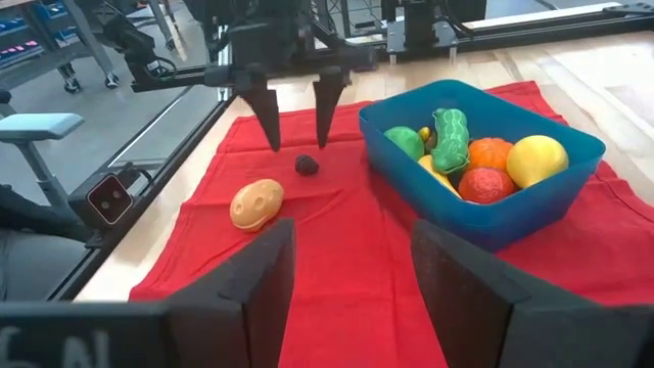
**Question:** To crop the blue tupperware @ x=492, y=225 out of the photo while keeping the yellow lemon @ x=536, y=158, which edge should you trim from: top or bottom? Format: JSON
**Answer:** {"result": "bottom"}

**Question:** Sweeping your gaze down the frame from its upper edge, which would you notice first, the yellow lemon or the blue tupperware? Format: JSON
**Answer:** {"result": "the yellow lemon"}

